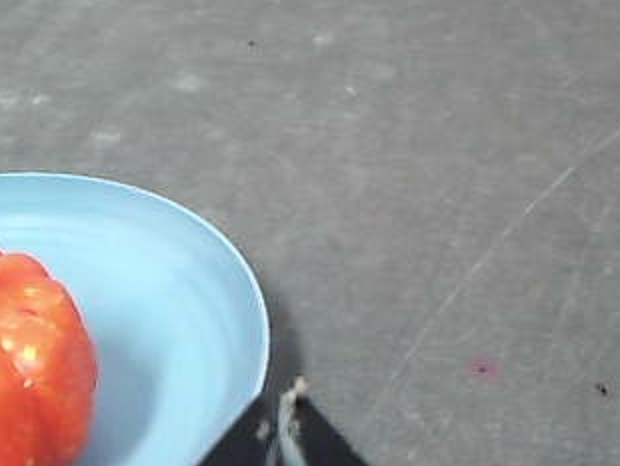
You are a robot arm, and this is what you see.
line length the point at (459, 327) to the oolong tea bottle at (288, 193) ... not found
the blue plate at (165, 281) distance from viewpoint ... 33cm
distant one of the point at (269, 185), the point at (255, 329) ... the point at (269, 185)
